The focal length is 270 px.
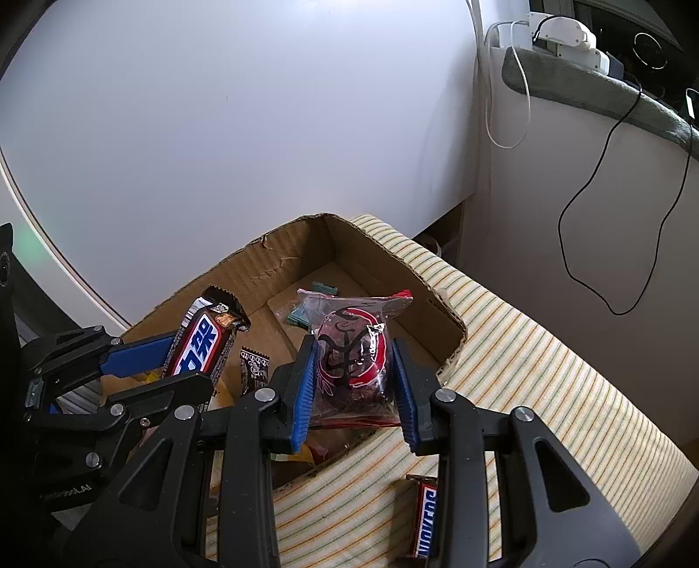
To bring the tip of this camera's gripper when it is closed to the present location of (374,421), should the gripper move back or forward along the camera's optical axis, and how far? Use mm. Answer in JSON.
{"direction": "back", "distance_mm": 28}

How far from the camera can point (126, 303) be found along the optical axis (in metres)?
0.206

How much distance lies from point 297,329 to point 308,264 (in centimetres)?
6.5

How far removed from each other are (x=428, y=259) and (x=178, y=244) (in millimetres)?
242

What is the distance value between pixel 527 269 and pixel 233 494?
0.575 metres

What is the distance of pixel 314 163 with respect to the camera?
0.887 feet

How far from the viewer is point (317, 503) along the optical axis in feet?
0.425

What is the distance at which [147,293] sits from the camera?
219 millimetres

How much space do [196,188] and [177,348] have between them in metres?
0.156

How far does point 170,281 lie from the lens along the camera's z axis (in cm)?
23.2

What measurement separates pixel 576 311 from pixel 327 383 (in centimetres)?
52.3

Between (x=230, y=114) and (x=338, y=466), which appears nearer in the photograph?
(x=338, y=466)

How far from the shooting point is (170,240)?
214 mm

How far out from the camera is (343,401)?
97 mm

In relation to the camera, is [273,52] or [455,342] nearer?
[455,342]

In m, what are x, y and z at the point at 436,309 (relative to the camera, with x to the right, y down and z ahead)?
(0.050, 0.019, 0.149)

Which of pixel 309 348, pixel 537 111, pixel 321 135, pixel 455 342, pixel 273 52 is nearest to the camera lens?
pixel 309 348

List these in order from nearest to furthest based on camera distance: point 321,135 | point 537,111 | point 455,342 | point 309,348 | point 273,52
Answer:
point 309,348, point 455,342, point 273,52, point 321,135, point 537,111

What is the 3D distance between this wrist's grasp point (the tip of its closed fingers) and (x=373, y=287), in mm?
96

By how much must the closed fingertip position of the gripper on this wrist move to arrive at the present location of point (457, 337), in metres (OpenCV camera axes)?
(0.058, -0.003, 0.009)

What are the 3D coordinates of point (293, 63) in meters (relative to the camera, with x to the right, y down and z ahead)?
(-0.053, -0.200, 0.189)

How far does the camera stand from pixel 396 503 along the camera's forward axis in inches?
4.84

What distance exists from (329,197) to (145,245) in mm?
211

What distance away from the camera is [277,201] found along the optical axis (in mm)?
268

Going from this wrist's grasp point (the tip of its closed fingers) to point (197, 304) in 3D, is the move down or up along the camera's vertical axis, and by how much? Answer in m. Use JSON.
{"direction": "up", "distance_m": 0.021}

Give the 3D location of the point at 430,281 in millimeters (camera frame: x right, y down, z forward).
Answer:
(70, 4, 230)
